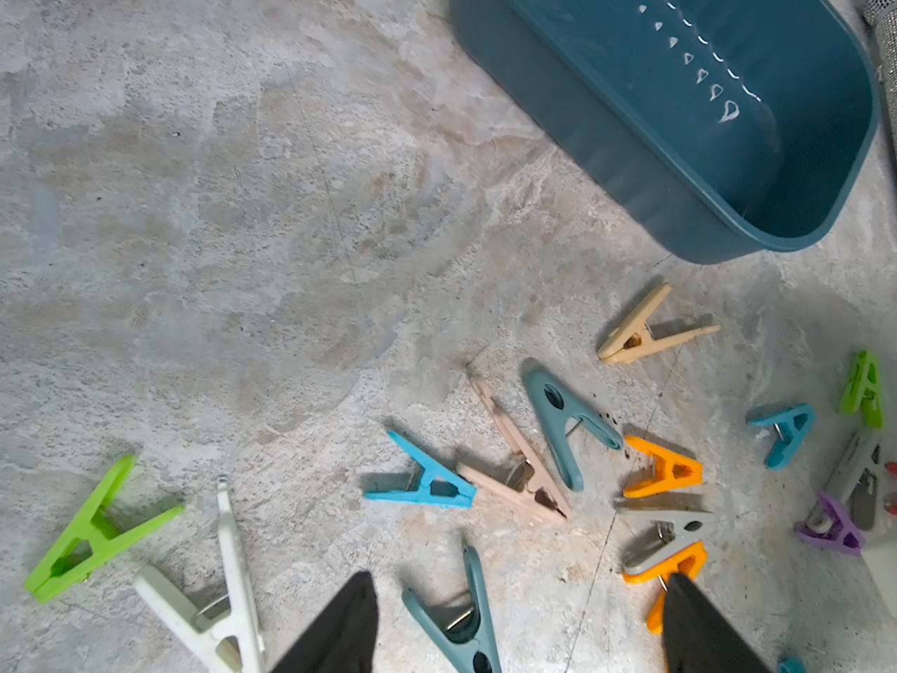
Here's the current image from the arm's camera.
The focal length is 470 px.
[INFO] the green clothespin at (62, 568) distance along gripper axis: 51 millimeters
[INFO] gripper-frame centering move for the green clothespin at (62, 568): 166 millimeters to the left, 65 millimeters down
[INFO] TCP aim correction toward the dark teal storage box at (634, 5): 74 millimeters to the right, 118 millimeters up
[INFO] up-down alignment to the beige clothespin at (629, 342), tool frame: 41 millimeters down
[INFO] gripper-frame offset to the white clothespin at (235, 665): 110 millimeters to the left, 107 millimeters down, 43 millimeters forward
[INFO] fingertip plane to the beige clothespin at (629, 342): 162 millimeters
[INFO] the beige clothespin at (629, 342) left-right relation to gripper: right
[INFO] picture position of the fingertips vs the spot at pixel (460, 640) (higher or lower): higher
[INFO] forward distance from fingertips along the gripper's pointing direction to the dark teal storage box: 296 millimeters
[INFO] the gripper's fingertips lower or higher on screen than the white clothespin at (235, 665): higher
